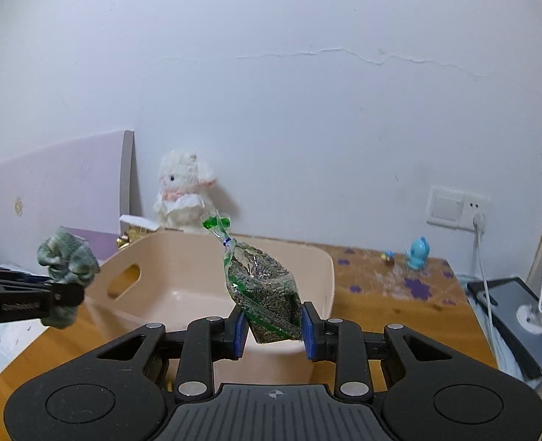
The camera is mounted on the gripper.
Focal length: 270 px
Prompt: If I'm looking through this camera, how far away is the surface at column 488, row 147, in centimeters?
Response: The camera is 48.6cm from the surface at column 488, row 147.

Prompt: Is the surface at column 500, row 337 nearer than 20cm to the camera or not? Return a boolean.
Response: False

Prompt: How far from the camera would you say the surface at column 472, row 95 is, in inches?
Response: The surface at column 472, row 95 sits about 18.1in away.

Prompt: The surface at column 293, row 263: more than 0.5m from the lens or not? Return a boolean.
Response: False

